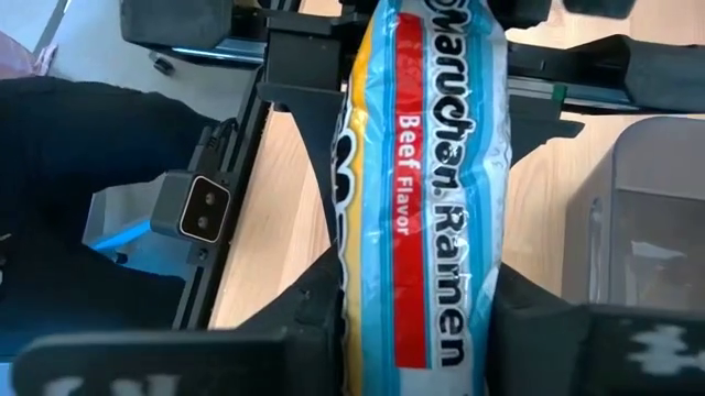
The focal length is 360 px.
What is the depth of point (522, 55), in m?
0.115
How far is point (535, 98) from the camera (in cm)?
11.2
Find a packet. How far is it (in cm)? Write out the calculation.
Position in the image: (422, 150)
Endpoints: (335, 198), (503, 198)
Span in the image = 503 - 335 = 168 px
Real span: about 3.5 cm
Depth = focal length * real span / span in the image = 360 * 3.5 / 168 = 7.5 cm
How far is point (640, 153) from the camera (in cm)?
20.2
